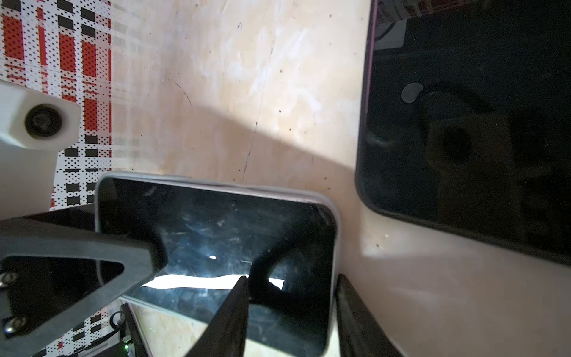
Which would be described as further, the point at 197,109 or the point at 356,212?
the point at 197,109

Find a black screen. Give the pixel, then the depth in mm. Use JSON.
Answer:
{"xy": [216, 235], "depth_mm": 106}

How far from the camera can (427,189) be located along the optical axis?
68 millimetres

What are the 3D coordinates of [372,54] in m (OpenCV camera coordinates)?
(0.032, -0.043, 0.077)

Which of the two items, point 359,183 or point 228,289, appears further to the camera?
point 228,289

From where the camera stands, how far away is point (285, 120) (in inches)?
4.67

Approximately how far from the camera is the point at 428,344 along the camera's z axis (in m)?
0.077

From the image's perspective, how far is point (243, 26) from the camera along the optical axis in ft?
0.463

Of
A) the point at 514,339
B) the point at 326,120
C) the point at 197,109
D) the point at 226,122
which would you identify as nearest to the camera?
the point at 514,339

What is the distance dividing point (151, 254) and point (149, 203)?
2.7cm

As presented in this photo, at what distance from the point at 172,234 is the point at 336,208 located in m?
0.093

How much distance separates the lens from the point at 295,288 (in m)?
0.096

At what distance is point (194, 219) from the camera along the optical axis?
10.8 centimetres

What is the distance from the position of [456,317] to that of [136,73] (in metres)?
0.438

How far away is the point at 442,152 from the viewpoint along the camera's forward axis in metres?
0.064

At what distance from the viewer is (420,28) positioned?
6.5 cm

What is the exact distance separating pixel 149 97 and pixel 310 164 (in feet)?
0.934

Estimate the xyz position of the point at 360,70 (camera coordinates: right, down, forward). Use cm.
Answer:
(3.2, -4.3, 8.9)
